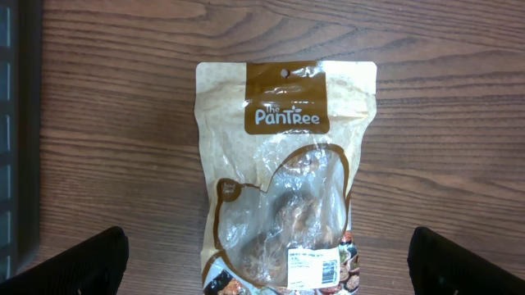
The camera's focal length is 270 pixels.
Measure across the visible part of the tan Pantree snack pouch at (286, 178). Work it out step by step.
True span ~ 13.3 cm
Opposite edges: (205, 178), (353, 178)
Apparent span = 353 - 205 = 148 px
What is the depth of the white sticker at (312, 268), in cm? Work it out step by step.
True span ~ 4.8 cm
Opposite edges: (288, 269), (340, 267)
Apparent span = sqrt((340 - 288)**2 + (269 - 267)**2) = 52 px
Depth = focal length * true span / apparent span = 270 * 4.8 / 52 = 24.9 cm
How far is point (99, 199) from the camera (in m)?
0.246
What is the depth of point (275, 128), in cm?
21.7
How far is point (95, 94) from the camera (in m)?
0.232
